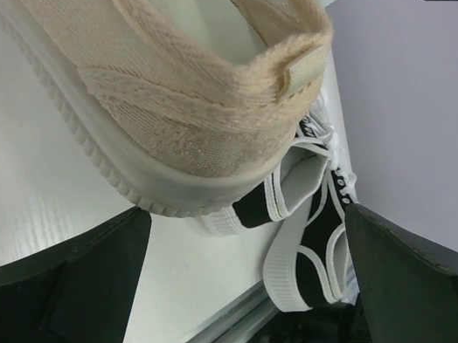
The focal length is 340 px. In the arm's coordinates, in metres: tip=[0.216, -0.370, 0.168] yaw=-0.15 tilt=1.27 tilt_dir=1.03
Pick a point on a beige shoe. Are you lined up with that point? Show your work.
Beige shoe: at (139, 97)
Going straight down, the gripper lands at: (83, 224)
Error right in the image ≈ -0.070 m (measured in the arm's xy plane; from this camera angle, the point appears right of the landing spot)
Error up in the image ≈ 0.025 m
Image right, in the arm's axes = (cos(yaw), sin(yaw)) = (cos(-0.15), sin(-0.15)) = (0.989, -0.149)
Image up, in the arm's axes = (-sin(yaw), cos(yaw)) = (0.149, 0.989)
Move = error right × image right + error up × image up = -0.070 × (0.989, -0.149) + 0.025 × (0.149, 0.989) = (-0.066, 0.035) m
New position = tip + move = (0.216, -0.370) + (-0.066, 0.035) = (0.150, -0.335) m
Distance to move = √((-0.066)² + 0.035²) = 0.075 m
Lined up (within 0.02 m)? 0.075 ≥ 0.02, so no
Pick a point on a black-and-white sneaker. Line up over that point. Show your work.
Black-and-white sneaker: at (294, 181)
Going straight down, the gripper lands at: (83, 224)
Error right in the image ≈ 0.191 m
Error up in the image ≈ 0.051 m
Image right, in the arm's axes = (cos(yaw), sin(yaw)) = (cos(-0.15), sin(-0.15)) = (0.989, -0.149)
Image up, in the arm's axes = (-sin(yaw), cos(yaw)) = (0.149, 0.989)
Move = error right × image right + error up × image up = 0.191 × (0.989, -0.149) + 0.051 × (0.149, 0.989) = (0.196, 0.022) m
New position = tip + move = (0.216, -0.370) + (0.196, 0.022) = (0.412, -0.348) m
Distance to move = √(0.196² + 0.022²) = 0.197 m
Lined up to begin with (within 0.02 m)? 0.197 ≥ 0.02, so no
